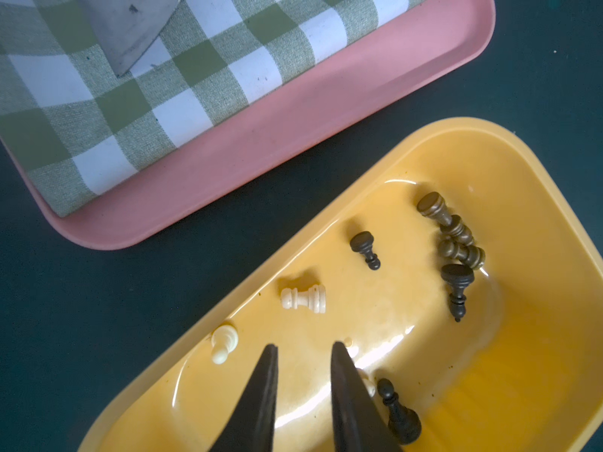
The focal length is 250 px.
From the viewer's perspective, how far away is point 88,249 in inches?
5.88

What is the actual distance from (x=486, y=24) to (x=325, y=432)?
27.9cm

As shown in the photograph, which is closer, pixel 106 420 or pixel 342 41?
pixel 106 420

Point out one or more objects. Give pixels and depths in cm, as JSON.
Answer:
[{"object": "glossy yellow-orange storage box", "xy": [556, 219], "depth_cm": 12.3}, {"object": "pink tray", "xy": [297, 129], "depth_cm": 15.6}]

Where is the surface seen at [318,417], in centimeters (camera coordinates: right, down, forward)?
(1.1, 11.7, 16.8)

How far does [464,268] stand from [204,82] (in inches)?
7.60

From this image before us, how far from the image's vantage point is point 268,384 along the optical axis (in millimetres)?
75

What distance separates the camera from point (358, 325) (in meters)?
0.171

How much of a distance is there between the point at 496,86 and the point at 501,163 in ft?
0.324

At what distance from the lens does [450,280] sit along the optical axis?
0.170 meters

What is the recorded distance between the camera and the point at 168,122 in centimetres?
13.7

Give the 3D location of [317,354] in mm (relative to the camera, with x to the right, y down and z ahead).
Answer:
(11, 78, 167)

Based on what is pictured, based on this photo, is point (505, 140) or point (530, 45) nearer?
point (505, 140)

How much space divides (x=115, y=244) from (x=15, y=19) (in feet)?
0.376

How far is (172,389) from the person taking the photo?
15.3cm

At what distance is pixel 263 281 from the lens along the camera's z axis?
10.0 centimetres

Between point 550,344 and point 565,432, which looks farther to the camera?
point 550,344

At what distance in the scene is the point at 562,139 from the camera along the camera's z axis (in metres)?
0.193
